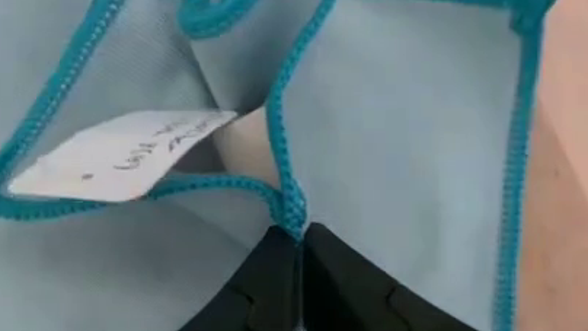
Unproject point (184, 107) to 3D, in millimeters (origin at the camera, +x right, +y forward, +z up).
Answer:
(-33, 137, 17)

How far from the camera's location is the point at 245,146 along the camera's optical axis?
12.8 cm

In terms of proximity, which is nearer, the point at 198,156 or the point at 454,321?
the point at 454,321

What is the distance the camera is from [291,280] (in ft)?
0.256

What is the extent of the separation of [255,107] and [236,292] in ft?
0.241

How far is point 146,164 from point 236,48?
0.143 feet

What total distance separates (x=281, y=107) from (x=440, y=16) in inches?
2.14

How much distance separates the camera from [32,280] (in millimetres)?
133

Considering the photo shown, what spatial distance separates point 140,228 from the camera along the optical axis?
0.443ft

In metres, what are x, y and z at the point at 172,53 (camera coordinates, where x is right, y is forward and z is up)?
(-0.036, 0.135, 0.033)

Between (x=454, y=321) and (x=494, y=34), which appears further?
(x=494, y=34)

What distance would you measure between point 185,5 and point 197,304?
3.43 inches

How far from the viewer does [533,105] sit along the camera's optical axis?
0.146 metres

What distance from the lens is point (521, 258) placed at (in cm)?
14.8

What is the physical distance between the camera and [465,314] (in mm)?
142

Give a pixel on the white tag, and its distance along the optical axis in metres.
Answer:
[122, 150], 0.119 metres

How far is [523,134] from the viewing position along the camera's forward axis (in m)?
0.146
